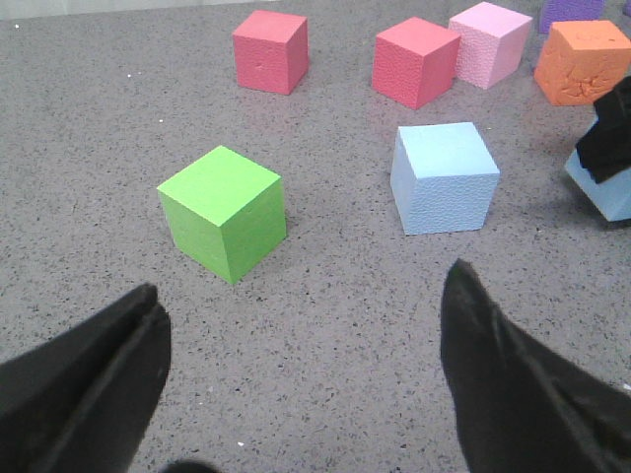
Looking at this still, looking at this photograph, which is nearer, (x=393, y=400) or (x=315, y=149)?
(x=393, y=400)

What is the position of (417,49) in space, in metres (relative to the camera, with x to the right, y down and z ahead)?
(0.095, -0.155, 0.456)

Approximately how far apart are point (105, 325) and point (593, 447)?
0.08m

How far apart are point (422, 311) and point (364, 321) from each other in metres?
0.04

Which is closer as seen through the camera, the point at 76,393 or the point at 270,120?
the point at 76,393

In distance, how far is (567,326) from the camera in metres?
0.32

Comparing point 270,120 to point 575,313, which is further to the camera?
point 270,120

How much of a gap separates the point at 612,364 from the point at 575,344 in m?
0.02

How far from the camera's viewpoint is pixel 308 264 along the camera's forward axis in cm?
35.4

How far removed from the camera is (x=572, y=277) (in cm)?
34.3

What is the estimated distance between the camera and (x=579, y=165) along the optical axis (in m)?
0.38

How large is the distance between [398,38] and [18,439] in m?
0.47

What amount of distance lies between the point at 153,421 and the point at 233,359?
0.181ft

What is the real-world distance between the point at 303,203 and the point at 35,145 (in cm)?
26.8

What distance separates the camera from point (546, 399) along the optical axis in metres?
0.07

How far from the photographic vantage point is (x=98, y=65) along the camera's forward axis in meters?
0.57

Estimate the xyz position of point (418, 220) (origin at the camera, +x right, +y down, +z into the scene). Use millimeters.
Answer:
(76, 4, 362)

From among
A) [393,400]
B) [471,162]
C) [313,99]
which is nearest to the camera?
[393,400]

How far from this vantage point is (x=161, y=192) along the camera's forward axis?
323 millimetres

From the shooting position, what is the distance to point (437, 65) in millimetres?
474

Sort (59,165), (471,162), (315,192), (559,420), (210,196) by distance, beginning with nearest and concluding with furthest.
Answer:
(559,420)
(210,196)
(471,162)
(315,192)
(59,165)

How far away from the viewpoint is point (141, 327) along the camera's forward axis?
93 millimetres

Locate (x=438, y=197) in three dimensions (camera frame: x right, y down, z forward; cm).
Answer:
(8.7, -1.2, 34.7)
